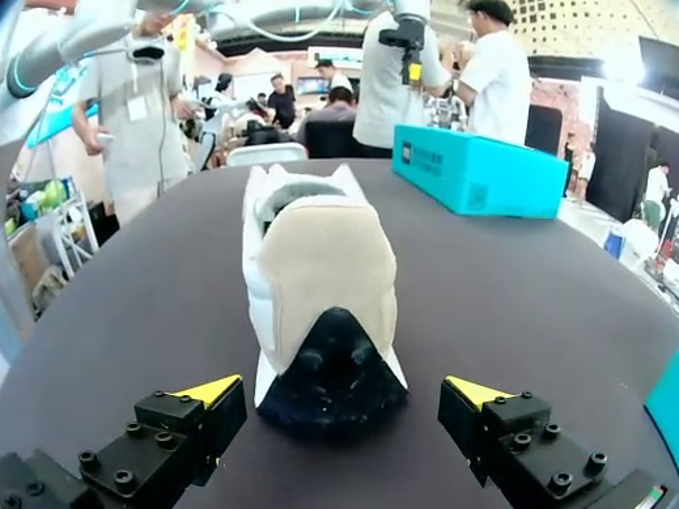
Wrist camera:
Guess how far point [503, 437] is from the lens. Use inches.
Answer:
2.0 inches
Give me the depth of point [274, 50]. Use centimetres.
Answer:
546.7 centimetres
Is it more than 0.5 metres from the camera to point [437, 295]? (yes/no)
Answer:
no
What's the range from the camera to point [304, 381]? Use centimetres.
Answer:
11.3 centimetres
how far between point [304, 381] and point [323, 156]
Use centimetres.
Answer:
174.6 centimetres
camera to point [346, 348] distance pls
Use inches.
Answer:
4.1 inches
